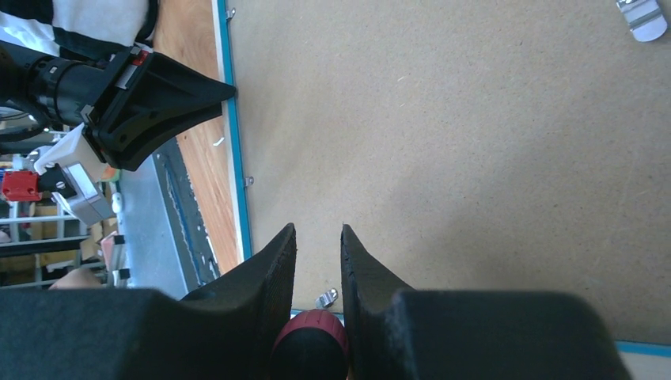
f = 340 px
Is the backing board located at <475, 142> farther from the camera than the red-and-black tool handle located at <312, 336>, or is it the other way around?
the backing board
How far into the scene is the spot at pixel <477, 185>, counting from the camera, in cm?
about 15.2 cm
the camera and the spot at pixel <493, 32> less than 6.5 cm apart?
no
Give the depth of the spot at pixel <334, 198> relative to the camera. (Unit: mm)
about 230 mm
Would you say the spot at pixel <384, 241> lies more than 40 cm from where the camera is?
no
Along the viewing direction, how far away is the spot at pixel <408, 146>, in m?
about 0.181 m
